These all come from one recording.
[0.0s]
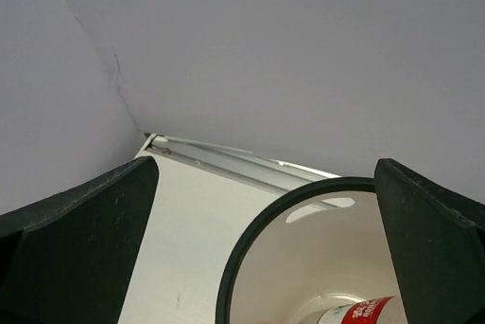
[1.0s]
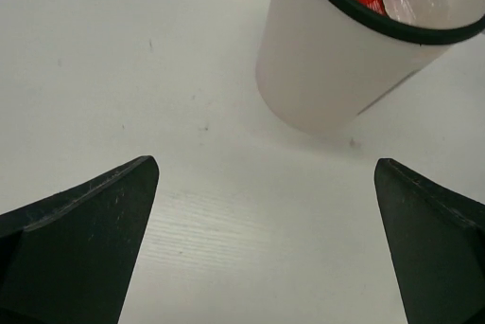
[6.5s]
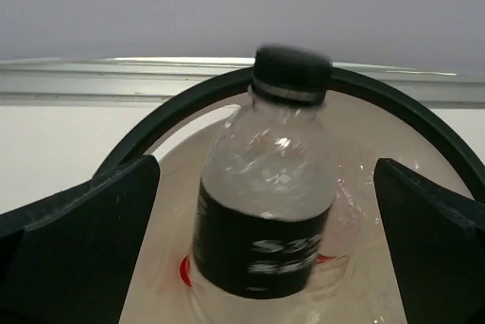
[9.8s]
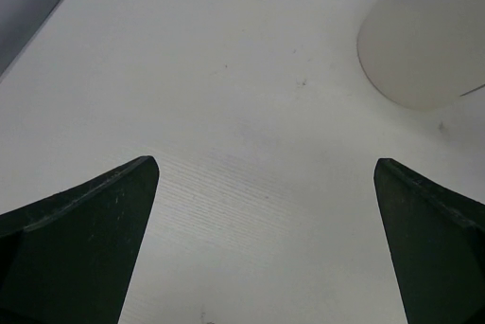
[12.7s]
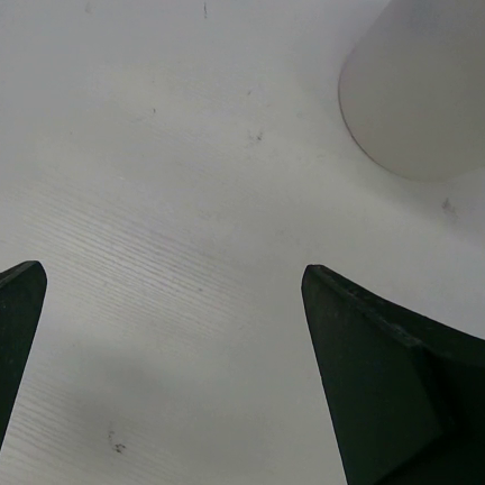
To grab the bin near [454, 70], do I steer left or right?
right
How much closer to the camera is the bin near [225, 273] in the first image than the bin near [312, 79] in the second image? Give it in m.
0.092
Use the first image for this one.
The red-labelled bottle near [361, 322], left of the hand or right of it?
right
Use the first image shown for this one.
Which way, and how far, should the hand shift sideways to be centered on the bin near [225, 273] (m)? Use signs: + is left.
0.033
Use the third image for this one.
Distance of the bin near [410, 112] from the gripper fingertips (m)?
0.072
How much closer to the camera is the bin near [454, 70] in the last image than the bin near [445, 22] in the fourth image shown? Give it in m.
0.052
